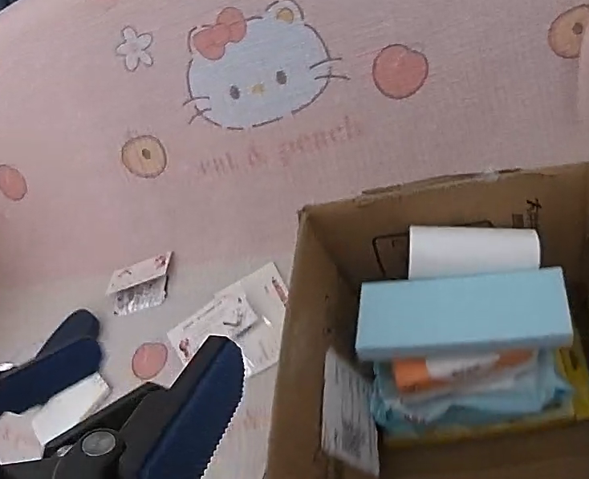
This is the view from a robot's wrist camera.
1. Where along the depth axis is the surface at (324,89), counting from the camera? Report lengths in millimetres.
566 millimetres
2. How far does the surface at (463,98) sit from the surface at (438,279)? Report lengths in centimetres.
29.0 centimetres
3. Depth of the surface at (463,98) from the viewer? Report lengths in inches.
21.4 inches
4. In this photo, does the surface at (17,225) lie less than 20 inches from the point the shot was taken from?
no
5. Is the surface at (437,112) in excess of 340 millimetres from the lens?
yes
